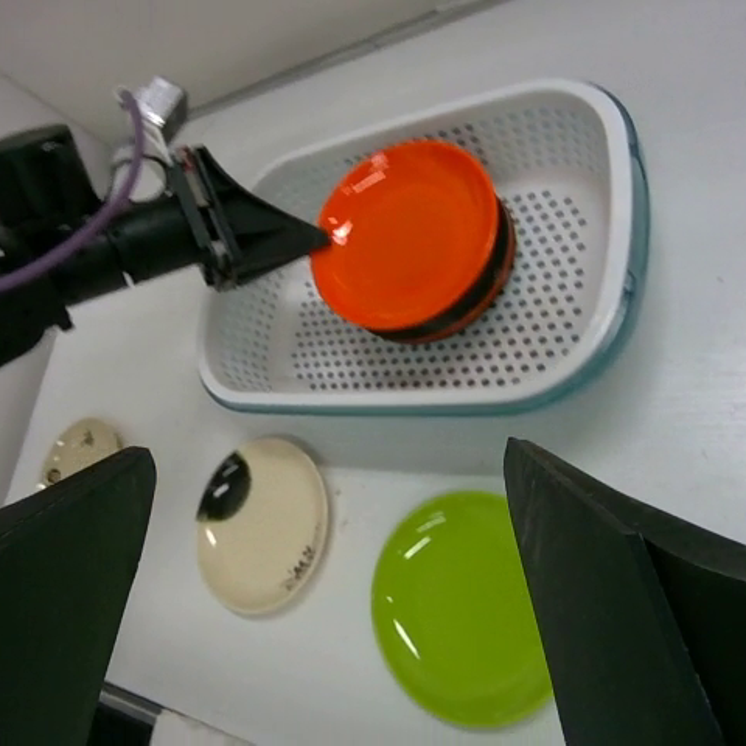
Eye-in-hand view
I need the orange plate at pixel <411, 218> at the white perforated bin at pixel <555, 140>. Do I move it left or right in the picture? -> right
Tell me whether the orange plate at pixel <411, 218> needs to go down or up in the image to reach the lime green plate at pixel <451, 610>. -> down
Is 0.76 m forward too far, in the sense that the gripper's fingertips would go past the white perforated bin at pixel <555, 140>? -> yes
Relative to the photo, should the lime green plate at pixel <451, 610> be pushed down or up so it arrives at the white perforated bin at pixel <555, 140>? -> up
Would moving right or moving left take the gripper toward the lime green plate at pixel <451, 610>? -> right
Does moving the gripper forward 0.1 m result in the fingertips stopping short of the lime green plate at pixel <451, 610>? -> no
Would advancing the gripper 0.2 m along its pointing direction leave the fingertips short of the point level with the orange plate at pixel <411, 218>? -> yes
